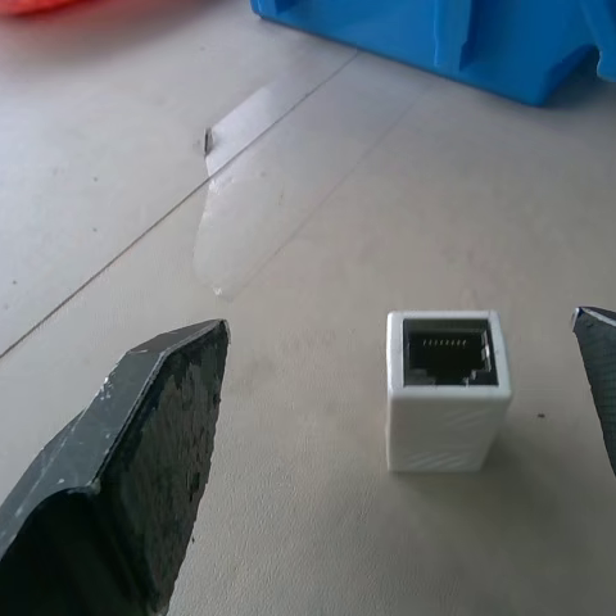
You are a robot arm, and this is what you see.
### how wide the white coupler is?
Approximately 0.020 metres

